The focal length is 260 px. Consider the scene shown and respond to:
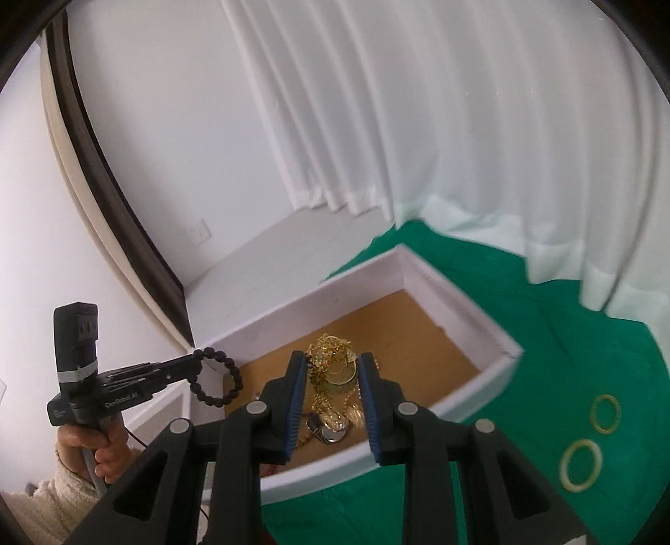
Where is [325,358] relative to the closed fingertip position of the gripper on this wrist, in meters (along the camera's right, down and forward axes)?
(-0.005, 0.001, 0.002)

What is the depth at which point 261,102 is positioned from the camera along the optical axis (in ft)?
2.916

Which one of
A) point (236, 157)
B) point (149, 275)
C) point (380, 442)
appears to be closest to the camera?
point (380, 442)

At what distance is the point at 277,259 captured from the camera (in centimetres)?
90.0

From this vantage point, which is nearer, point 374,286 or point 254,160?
point 374,286

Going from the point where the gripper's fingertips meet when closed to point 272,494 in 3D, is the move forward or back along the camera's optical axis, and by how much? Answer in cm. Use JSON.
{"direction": "forward", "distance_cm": 12.4}

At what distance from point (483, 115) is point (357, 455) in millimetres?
608

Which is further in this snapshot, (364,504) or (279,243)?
(279,243)

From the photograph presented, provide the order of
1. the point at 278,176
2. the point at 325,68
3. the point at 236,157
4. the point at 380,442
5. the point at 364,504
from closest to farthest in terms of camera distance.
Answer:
the point at 380,442 → the point at 364,504 → the point at 325,68 → the point at 236,157 → the point at 278,176

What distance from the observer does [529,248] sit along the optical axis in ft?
1.352

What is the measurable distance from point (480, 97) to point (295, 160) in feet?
2.629

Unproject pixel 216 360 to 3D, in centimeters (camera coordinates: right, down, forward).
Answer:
(-23.1, 14.7, 46.4)

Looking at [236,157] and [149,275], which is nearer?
[149,275]

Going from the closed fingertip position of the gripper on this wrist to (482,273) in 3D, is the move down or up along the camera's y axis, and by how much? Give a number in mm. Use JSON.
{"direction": "up", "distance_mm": 68}

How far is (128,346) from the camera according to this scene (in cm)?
92.9

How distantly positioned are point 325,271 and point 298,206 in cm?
56.0

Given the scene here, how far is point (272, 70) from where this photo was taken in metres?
0.705

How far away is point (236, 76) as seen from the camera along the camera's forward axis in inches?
30.76

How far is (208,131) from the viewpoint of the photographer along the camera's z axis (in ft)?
2.781

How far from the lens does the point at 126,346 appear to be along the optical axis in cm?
92.2

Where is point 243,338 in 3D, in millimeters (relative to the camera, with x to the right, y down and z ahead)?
(-175, 100, 477)

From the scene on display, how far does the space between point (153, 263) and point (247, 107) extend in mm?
774

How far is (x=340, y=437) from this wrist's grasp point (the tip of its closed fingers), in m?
0.290

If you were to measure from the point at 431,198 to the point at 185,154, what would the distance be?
3.142 feet

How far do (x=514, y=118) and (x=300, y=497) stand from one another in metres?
0.734

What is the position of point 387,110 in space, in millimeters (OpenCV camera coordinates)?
(133, -426, 503)

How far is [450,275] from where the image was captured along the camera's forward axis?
537 mm
